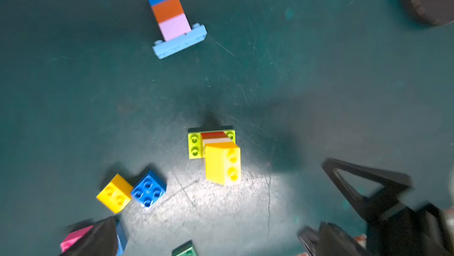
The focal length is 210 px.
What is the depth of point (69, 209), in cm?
27.3
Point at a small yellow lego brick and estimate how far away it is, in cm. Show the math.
Pixel: (113, 196)
Endpoints: (106, 185), (127, 204)
Size in pixels = sqrt((127 - 106)^2 + (204 - 185)^2) = 28 px
Real size: about 3.2 cm
Distance from the camera = focal length * real size / size in pixels = 210 * 3.2 / 28 = 24.0 cm
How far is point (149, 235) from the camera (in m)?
0.291
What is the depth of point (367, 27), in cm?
31.6
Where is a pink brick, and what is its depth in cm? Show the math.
Pixel: (174, 26)
Endpoints: (161, 32), (187, 21)
Size in pixels = sqrt((187 - 161)^2 + (32 - 21)^2) = 28 px
Real size: about 3.3 cm
Distance from the camera = focal length * real size / size in pixels = 210 * 3.3 / 28 = 24.8 cm
